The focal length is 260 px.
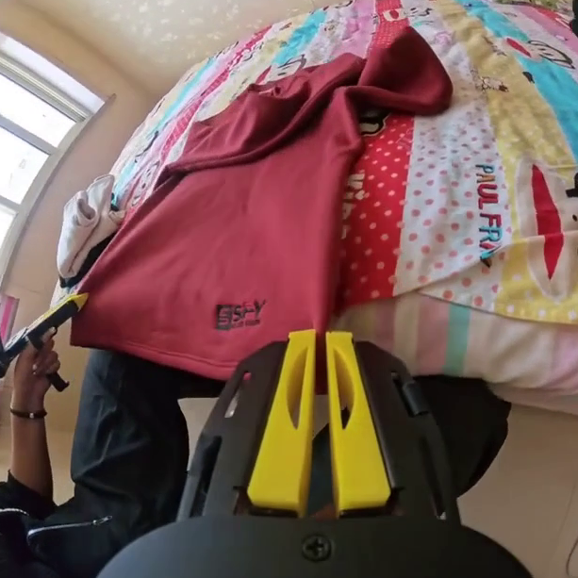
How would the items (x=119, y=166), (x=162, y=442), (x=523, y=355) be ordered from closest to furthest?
(x=523, y=355)
(x=162, y=442)
(x=119, y=166)

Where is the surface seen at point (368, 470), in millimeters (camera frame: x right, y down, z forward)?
(20, 46, 55)

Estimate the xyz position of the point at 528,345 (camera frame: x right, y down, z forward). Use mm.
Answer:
(201, 37, 161)

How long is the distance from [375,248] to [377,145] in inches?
7.03

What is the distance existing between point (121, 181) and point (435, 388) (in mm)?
1206

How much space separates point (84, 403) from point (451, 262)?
0.708m

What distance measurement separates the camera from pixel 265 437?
0.067 m

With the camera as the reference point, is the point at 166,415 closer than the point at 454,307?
No

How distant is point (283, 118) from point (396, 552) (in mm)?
520

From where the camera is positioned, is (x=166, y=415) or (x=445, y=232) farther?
(x=166, y=415)

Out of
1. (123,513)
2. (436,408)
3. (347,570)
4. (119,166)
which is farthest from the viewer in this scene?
(119,166)

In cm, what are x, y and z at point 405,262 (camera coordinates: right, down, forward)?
(10.6, -2.7, 23.0)

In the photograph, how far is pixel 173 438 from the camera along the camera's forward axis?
1.478 feet

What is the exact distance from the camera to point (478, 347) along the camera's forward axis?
0.187 metres

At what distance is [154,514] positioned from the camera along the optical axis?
31.1 centimetres

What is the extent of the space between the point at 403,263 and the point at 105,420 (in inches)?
22.73

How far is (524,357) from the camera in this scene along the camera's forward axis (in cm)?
16.4

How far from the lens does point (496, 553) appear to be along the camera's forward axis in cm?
2.5

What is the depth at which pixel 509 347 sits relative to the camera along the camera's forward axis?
171 mm

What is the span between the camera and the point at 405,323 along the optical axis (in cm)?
22.1

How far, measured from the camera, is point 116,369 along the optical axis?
49.8 centimetres

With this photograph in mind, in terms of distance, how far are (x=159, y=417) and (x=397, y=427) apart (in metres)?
0.549

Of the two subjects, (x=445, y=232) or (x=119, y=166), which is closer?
(x=445, y=232)
